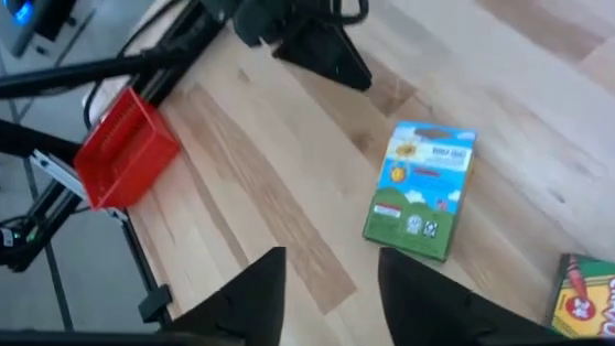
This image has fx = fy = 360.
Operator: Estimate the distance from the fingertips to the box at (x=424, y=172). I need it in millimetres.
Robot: Approximately 229 mm.
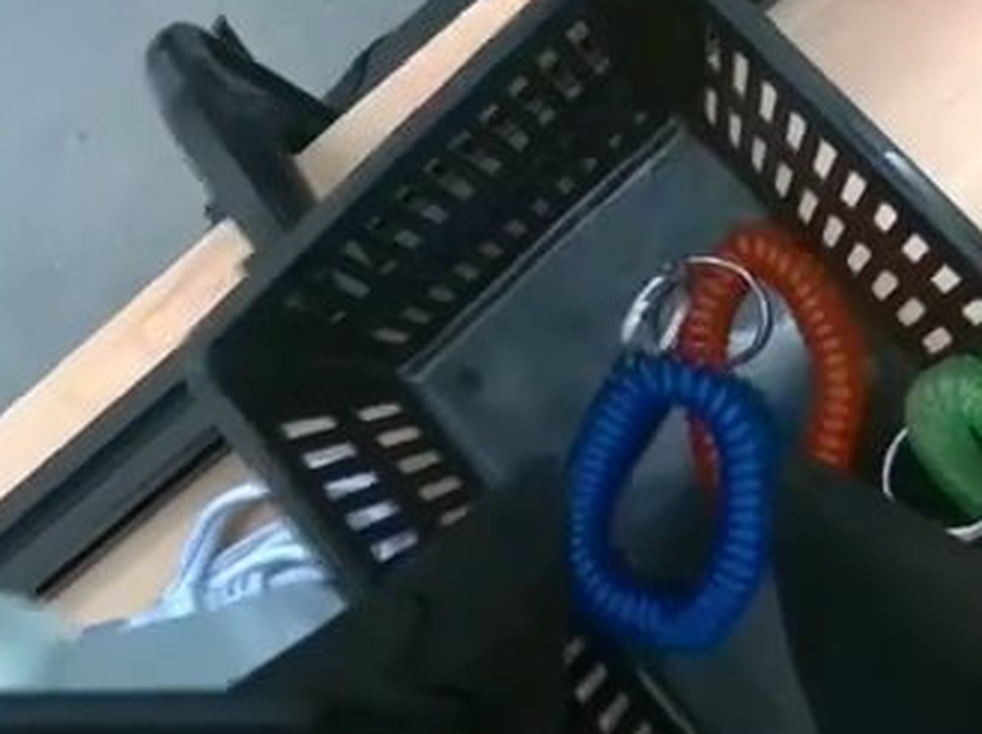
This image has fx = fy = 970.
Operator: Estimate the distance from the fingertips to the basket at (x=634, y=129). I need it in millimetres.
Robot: Approximately 102 mm.
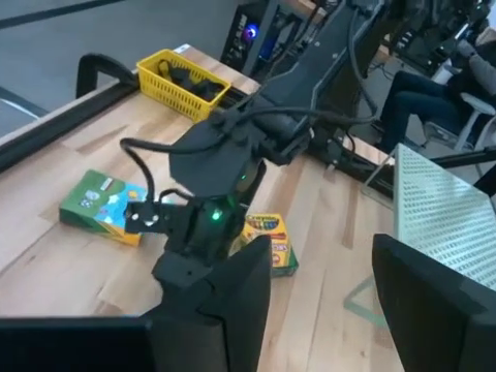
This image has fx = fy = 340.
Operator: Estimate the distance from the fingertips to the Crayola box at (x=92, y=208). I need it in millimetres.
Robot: Approximately 391 mm.
